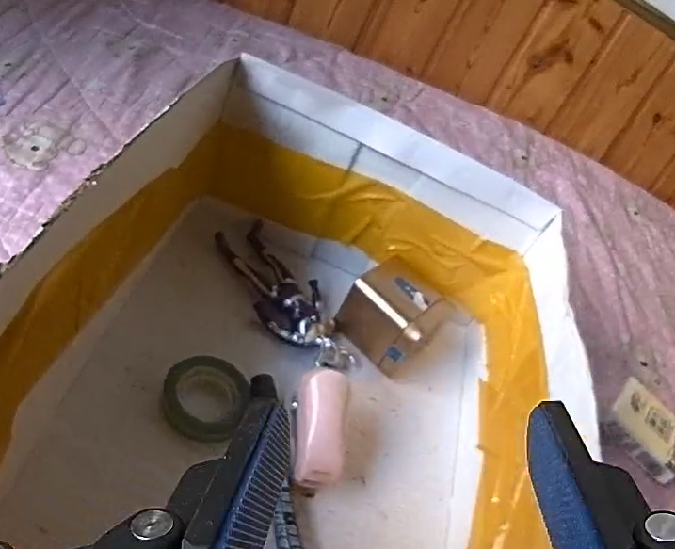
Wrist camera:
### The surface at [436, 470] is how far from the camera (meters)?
About 0.324 m

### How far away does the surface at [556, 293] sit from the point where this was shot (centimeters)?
About 30.2 cm

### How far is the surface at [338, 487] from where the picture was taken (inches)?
About 11.7 in

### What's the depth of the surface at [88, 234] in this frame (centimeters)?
About 23.2 cm

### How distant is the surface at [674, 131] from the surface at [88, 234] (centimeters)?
About 74.0 cm

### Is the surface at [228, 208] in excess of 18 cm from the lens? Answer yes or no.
Yes

